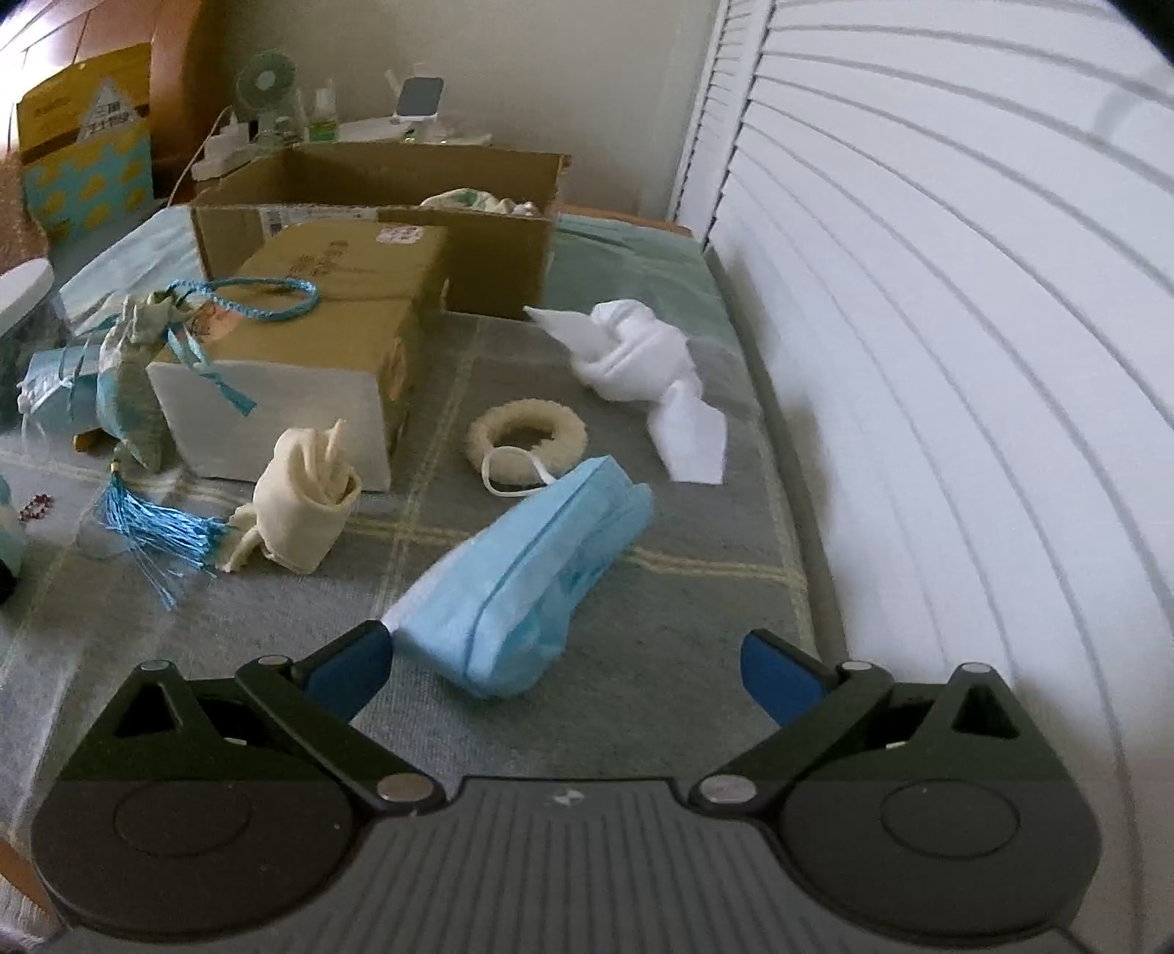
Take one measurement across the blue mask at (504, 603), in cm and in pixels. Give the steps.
Actual size ~ 7.8 cm
Edge pixels: (437, 671), (629, 479)
Size in the image = sqrt((629 - 437)**2 + (671 - 479)**2) = 272 px
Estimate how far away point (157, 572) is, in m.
0.159
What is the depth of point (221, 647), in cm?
14.9
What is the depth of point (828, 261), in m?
0.243
